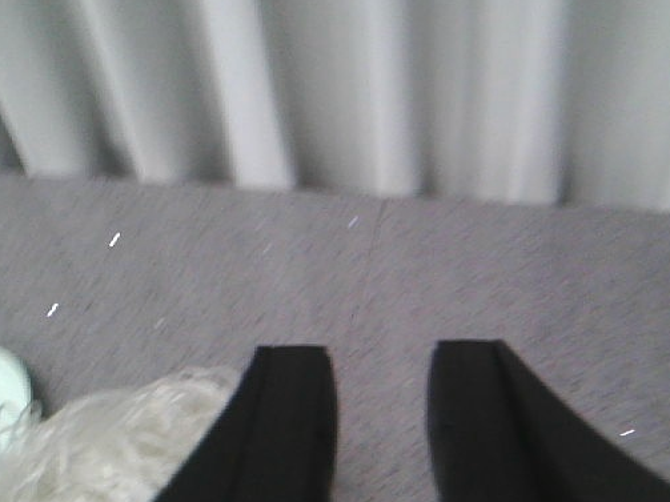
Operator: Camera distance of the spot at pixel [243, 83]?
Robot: 61.8 cm.
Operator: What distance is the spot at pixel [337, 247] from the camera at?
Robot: 59.9 cm.
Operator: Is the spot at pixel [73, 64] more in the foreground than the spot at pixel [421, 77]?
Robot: No.
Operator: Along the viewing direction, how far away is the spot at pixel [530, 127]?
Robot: 58.4 cm.
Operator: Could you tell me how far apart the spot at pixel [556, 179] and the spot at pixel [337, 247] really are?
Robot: 22.0 cm.
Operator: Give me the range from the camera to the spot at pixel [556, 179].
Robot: 61.8 cm.
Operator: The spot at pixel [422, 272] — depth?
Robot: 56.6 cm.
